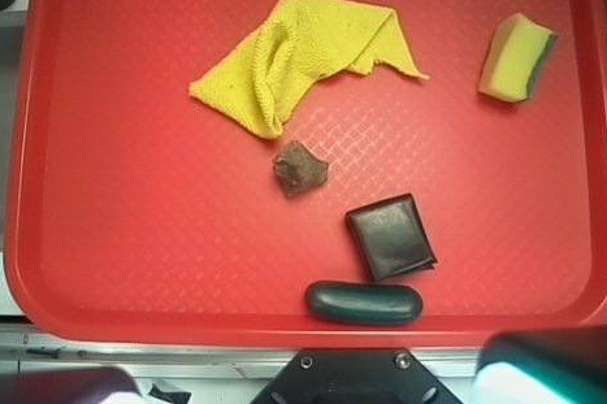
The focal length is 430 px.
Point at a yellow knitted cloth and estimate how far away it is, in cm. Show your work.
Position in the image: (294, 61)
Edges: (198, 99), (398, 19)
Span in the image = √((398 − 198)² + (99 − 19)²) = 215 px
True span ≈ 15.3 cm
Depth = focal length × true span / span in the image = 430 × 15.3 / 215 = 30.6 cm
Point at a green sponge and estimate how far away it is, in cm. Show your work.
Position in the image: (519, 57)
Edges: (498, 99), (531, 21)
Span in the image = √((531 − 498)² + (99 − 21)²) = 85 px
True span ≈ 5.7 cm
Depth = focal length × true span / span in the image = 430 × 5.7 / 85 = 28.8 cm
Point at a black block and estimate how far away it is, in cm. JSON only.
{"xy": [389, 238], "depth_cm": 27.7}
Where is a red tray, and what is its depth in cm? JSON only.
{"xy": [92, 294], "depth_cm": 28.6}
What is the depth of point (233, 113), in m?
0.30
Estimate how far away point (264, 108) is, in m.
0.28
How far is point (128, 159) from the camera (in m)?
0.30
